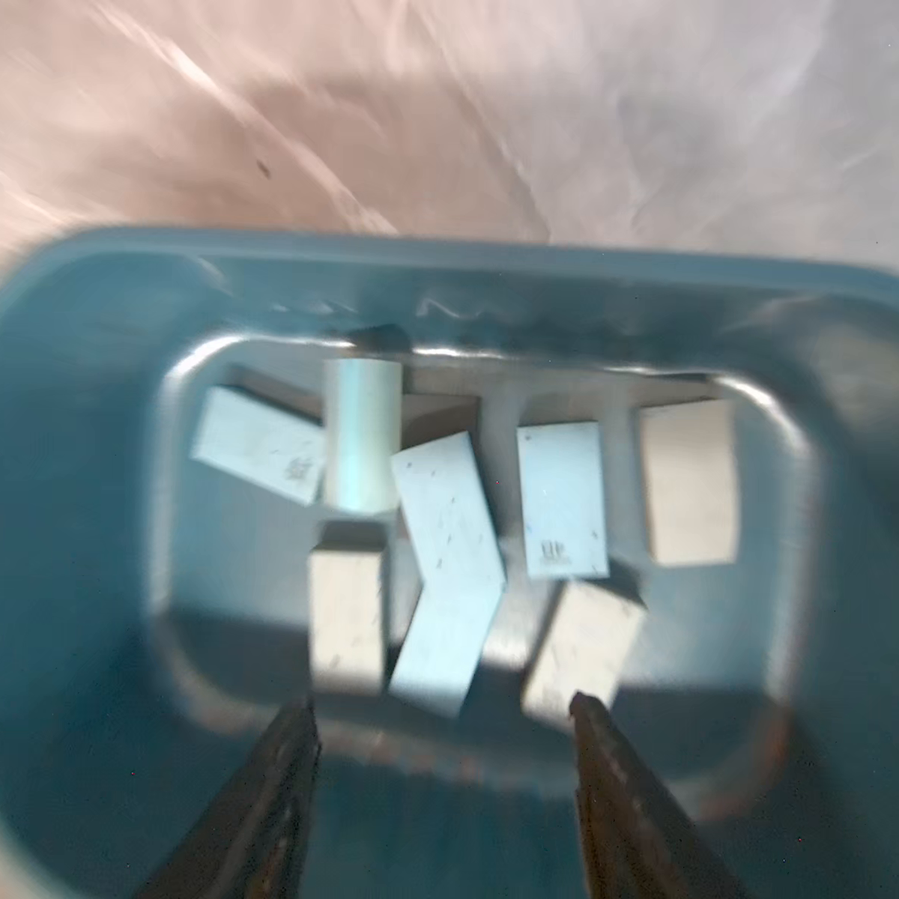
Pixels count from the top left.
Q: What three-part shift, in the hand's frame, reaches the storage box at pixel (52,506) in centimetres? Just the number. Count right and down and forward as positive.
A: -11.7, -0.4, 6.2
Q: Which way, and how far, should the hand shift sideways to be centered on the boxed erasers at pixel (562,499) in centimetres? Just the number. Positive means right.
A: 3.5
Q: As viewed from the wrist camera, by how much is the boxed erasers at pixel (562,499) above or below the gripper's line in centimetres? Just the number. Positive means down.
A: -0.3
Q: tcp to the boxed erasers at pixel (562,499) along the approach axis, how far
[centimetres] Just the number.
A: 6.9
